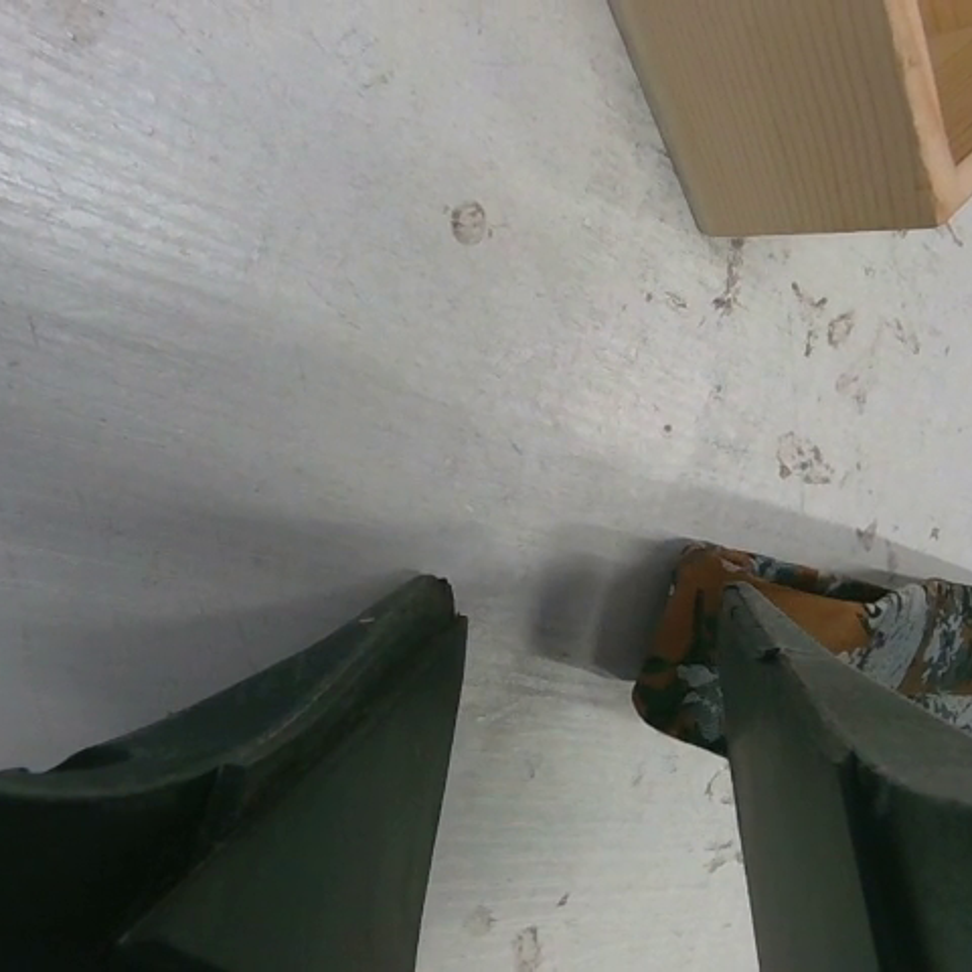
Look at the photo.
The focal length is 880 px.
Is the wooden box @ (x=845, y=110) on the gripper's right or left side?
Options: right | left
right
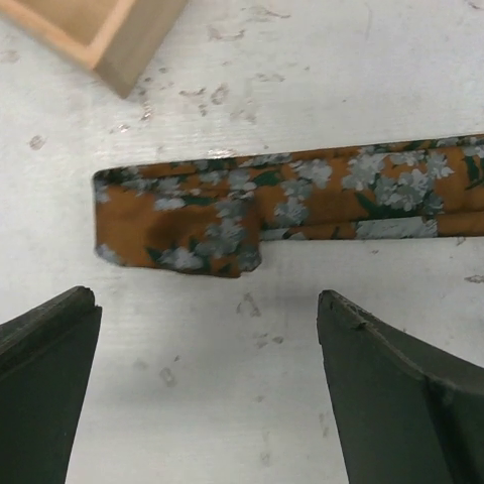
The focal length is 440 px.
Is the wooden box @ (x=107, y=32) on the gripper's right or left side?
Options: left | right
left
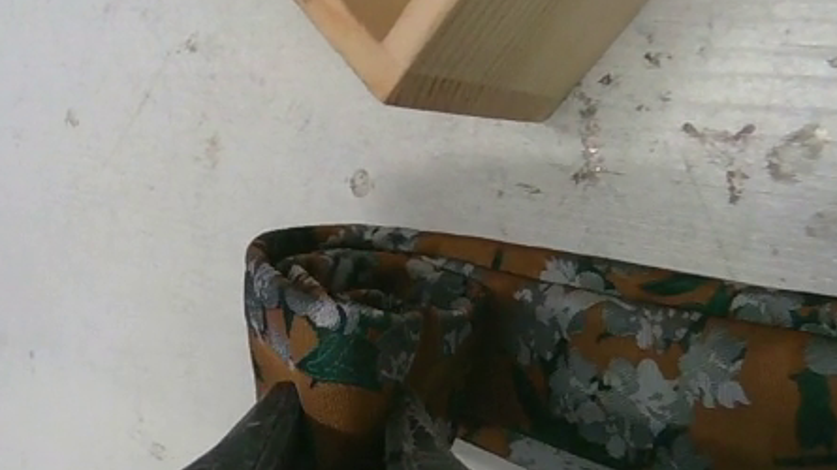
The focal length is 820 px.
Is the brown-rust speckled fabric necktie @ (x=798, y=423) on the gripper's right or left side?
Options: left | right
right
